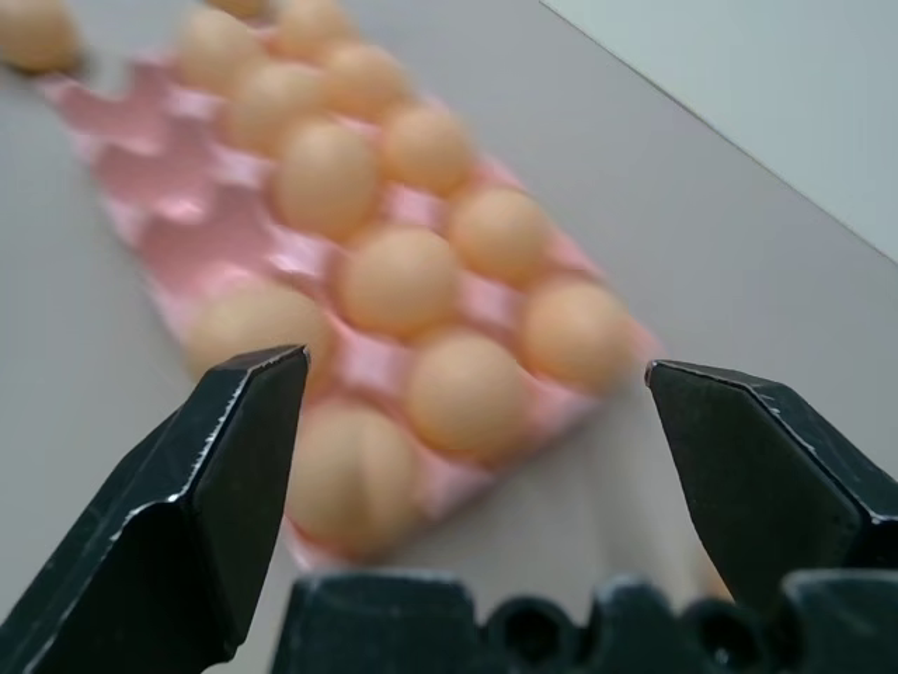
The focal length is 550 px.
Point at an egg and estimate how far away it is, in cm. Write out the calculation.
Pixel: (466, 389)
Edge pixels: (456, 460), (477, 334)
Size in pixels = √((477 − 456)² + (460 − 334)²) = 128 px
Physical size ≈ 3.9 cm
Distance = focal length × physical size ÷ size in pixels = 550 × 3.9 ÷ 128 = 16.8 cm
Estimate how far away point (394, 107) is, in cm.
23.2
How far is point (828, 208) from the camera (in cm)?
28.2
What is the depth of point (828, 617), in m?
0.049
